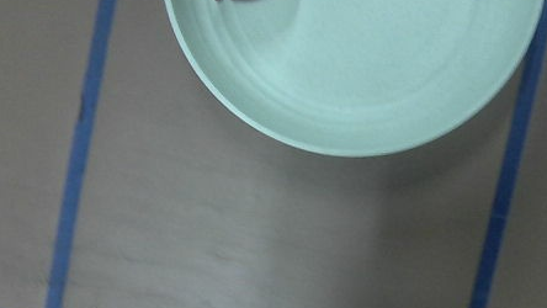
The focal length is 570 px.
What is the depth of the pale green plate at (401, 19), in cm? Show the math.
True span ≈ 18.5 cm
Edges: (174, 29), (534, 29)
Apparent span = 534 - 174 = 360 px
Distance = focal length × true span / apparent span = 570 × 18.5 / 360 = 29.3 cm
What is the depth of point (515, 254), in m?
0.33
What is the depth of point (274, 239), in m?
0.33
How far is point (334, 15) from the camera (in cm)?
31.6
